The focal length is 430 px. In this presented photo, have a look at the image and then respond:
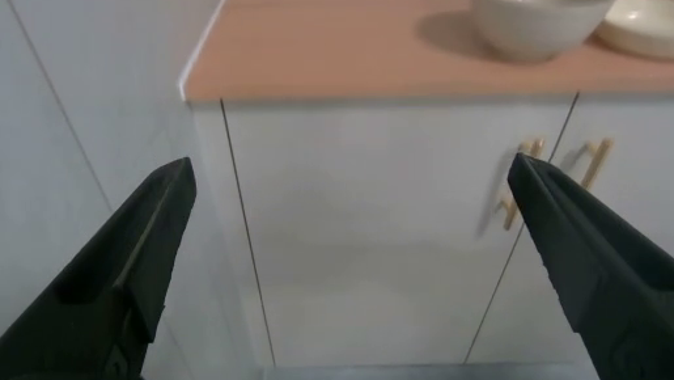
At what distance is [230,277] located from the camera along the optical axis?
0.654 meters

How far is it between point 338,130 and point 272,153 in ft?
0.271

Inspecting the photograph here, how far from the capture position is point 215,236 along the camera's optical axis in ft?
1.864

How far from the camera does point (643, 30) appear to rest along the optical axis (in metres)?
0.541

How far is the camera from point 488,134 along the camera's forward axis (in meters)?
0.485

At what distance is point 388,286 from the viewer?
705mm

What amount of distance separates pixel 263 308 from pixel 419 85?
1.591 feet

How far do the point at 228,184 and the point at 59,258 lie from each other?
313 millimetres

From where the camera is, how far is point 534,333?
814 millimetres

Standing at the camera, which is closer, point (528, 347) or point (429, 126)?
point (429, 126)

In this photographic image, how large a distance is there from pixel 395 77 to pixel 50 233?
341 millimetres

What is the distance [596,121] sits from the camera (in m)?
0.483

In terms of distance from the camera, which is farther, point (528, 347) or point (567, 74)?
point (528, 347)

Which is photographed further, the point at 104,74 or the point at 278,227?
the point at 278,227

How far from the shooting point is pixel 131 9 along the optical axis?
0.995 feet

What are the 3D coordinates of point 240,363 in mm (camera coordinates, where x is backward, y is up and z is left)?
(-710, -293, 164)

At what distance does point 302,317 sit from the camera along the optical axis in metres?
0.764

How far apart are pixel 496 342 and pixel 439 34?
2.003ft

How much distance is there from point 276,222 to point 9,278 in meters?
0.410

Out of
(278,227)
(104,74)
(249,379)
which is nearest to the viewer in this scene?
(104,74)

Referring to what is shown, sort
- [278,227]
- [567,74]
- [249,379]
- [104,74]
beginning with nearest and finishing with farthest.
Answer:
[104,74] → [567,74] → [278,227] → [249,379]

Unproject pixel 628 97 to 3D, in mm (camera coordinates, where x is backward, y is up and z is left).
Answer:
(-465, 100, -315)

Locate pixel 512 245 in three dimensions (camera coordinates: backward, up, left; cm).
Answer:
(-63.0, -8.2, -25.7)
